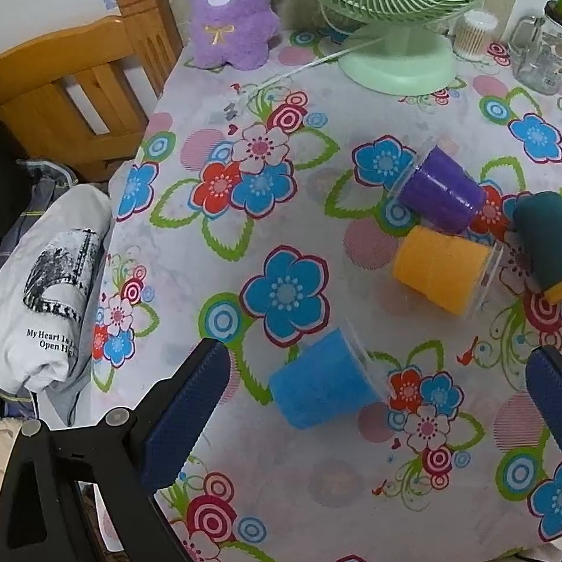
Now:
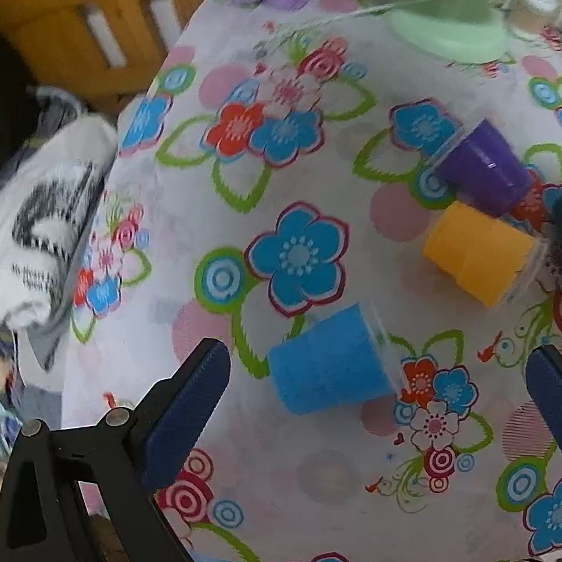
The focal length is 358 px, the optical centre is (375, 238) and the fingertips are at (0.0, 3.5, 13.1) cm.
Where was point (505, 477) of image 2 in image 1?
[503, 468]
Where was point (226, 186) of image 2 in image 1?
[216, 240]
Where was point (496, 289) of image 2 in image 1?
[464, 300]
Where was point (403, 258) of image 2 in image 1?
[377, 283]
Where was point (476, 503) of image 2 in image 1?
[479, 496]
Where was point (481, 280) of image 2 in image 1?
[449, 293]
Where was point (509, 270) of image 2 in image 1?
[473, 281]
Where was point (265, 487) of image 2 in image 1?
[280, 499]
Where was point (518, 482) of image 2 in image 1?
[516, 471]
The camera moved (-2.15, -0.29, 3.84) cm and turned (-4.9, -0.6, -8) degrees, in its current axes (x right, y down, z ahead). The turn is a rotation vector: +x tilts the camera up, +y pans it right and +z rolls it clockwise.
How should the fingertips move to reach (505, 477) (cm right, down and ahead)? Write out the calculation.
Match in image 1: (503, 468)
Lens distortion: noticeable, but triangulation still works here
With the camera's turn undone = (503, 468) rotated by (4.9, 0.6, 8) degrees = (471, 442)
Parallax in y = 442 - 477 = -35 px
Pixels from centre = 442 - 238 = 204 px
Depth = (focal length * move down - pixels from centre * move ahead) / parallax = (358 * (-0.29) - 204 * 3.84) / (-35) = (-103.82 - 783.36) / (-35) = -887.18 / (-35) = 25.3 cm
Right of the camera ≈ 11.7 cm
Down from the camera ≈ 21.5 cm
Offset = (right, down, depth) - fingertips = (11.7, 21.5, 25.3) - (0.0, 3.5, 13.1) = (11.7, 18.0, 12.2) cm
If I closed now, would that point be between the fingertips? no
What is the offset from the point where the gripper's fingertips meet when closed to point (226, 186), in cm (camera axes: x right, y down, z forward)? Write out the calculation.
Match in image 1: (216, 240)
Lens distortion: too large to triangulate
Estimated depth ≈ 30.3 cm
Right of the camera ≈ -13.5 cm
Down from the camera ≈ -4.8 cm
Offset = (right, down, depth) - fingertips = (-13.5, -4.8, 30.3) - (0.0, 3.5, 13.1) = (-13.5, -8.3, 17.2) cm
If I closed now, would that point be between the fingertips? no
